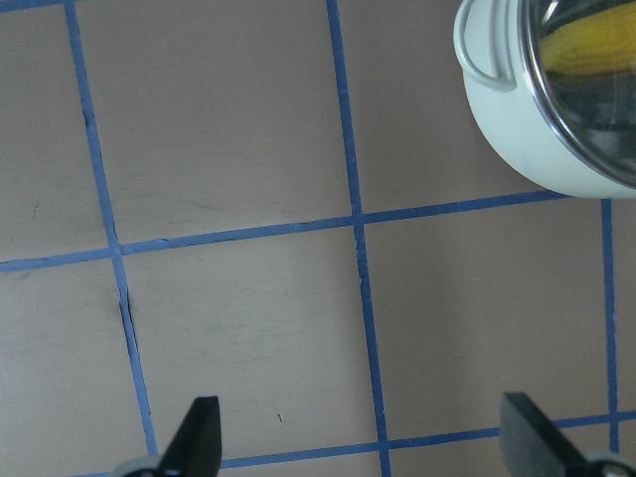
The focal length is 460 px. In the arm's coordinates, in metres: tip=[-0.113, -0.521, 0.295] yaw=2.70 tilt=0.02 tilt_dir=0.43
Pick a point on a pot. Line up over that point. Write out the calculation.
Pot: pixel (529, 74)
Going straight down, the gripper lands at: (338, 261)
Offset right in the image ≈ 0.121 m
Offset up in the image ≈ 0.145 m
Image right, in the arm's axes = (cos(yaw), sin(yaw)) = (cos(2.70), sin(2.70)) = (-0.904, 0.427)
Image up, in the arm's axes = (-sin(yaw), cos(yaw)) = (-0.427, -0.904)
Move = offset right × image right + offset up × image up = 0.121 × (-0.904, 0.427) + 0.145 × (-0.427, -0.904) = (-0.171, -0.079) m
New position = tip + move = (-0.113, -0.521) + (-0.171, -0.079) = (-0.284, -0.600) m
Length of the move = √((-0.171)² + (-0.079)²) = 0.188 m
Lined up before the move (within 0.02 m)? 0.188 ≥ 0.02, so no
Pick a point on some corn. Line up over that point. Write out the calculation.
Corn: pixel (597, 44)
Going straight down, the gripper lands at: (338, 261)
Offset right in the image ≈ 0.200 m
Offset up in the image ≈ 0.181 m
Image right, in the arm's axes = (cos(yaw), sin(yaw)) = (cos(2.70), sin(2.70)) = (-0.904, 0.427)
Image up, in the arm's axes = (-sin(yaw), cos(yaw)) = (-0.427, -0.904)
Move = offset right × image right + offset up × image up = 0.200 × (-0.904, 0.427) + 0.181 × (-0.427, -0.904) = (-0.258, -0.078) m
New position = tip + move = (-0.113, -0.521) + (-0.258, -0.078) = (-0.371, -0.599) m
Length of the move = √((-0.258)² + (-0.078)²) = 0.270 m
Lined up before the move (within 0.02 m)? 0.270 ≥ 0.02, so no
